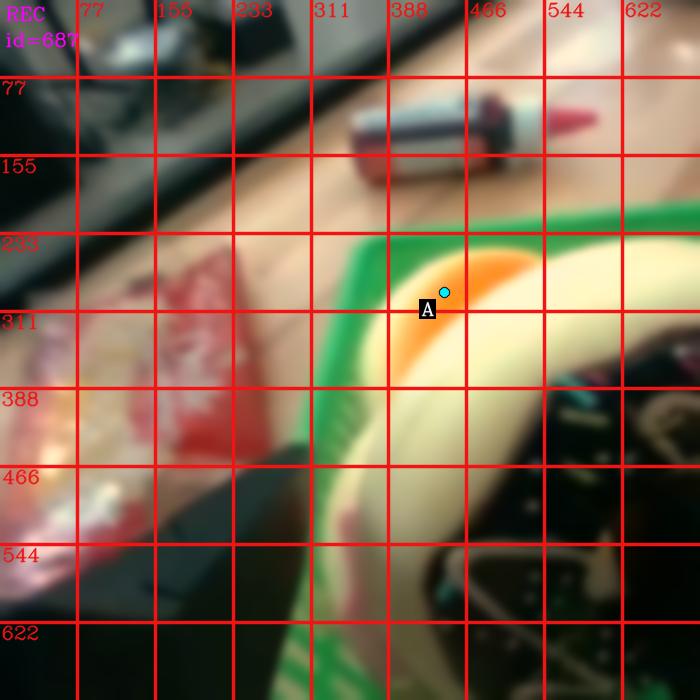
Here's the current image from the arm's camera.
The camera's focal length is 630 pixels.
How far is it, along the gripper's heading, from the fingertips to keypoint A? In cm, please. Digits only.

5.9

